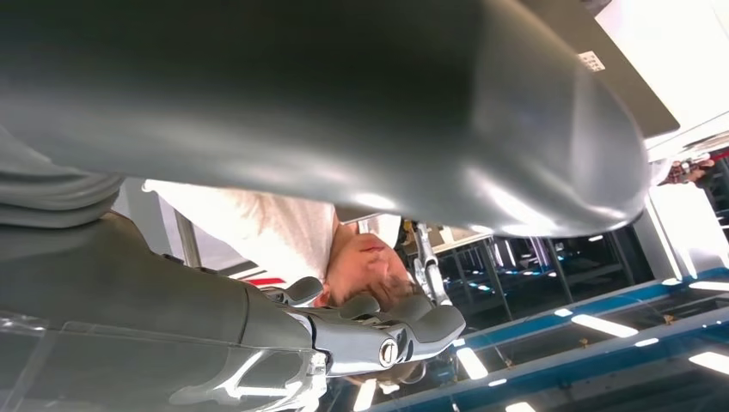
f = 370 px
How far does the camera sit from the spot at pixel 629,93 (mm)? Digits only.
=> 385
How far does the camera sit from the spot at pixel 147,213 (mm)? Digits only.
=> 1363
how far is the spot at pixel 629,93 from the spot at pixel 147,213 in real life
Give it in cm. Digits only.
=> 146.2
